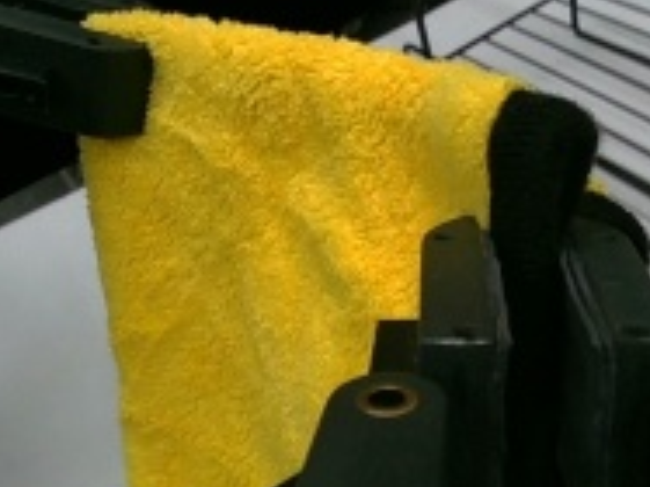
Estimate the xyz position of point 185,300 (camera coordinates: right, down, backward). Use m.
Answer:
(-0.031, 0.013, -0.183)

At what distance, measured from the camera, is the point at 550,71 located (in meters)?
0.416

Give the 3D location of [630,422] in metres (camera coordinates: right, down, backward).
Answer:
(0.028, 0.017, -0.066)

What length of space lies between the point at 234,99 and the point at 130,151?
0.032 m

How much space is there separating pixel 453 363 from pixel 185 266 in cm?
12.3

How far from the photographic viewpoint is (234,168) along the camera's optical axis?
167mm

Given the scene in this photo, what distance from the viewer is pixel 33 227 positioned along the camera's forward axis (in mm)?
441

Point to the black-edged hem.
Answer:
[540, 186]

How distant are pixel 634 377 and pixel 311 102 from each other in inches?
4.03

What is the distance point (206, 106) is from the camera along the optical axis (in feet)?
0.550

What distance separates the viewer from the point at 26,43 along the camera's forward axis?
0.167 metres

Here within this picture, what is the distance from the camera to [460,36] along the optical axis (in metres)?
0.467

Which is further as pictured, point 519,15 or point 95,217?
point 519,15

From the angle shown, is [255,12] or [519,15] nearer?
[519,15]

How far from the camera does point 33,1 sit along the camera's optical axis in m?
0.182

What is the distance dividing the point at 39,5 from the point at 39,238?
0.888ft

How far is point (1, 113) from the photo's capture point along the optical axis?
0.177 meters
